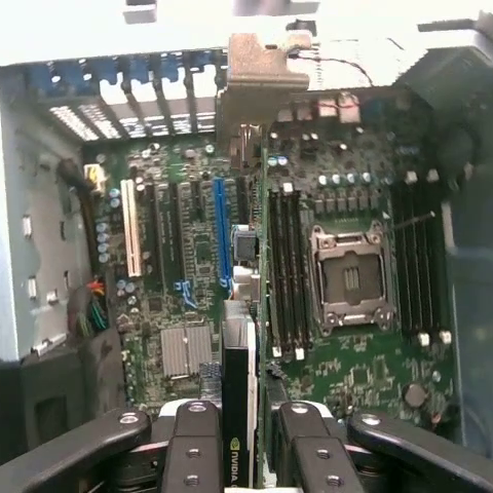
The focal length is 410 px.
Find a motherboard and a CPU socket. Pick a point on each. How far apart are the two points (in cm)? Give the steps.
Motherboard: at (349, 187), depth ≈ 37.6 cm
CPU socket: at (349, 297), depth ≈ 37.3 cm
Difference across the image ≈ 10.2 cm
Depth difference = 37.6 − 37.3 = 0.3 cm
Straight-line distance = √(difference across the image² + depth difference²) = √(10.2² + 0.3²) = 10.2 cm
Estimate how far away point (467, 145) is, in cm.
33.3
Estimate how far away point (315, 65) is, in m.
0.287
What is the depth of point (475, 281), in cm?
34.1
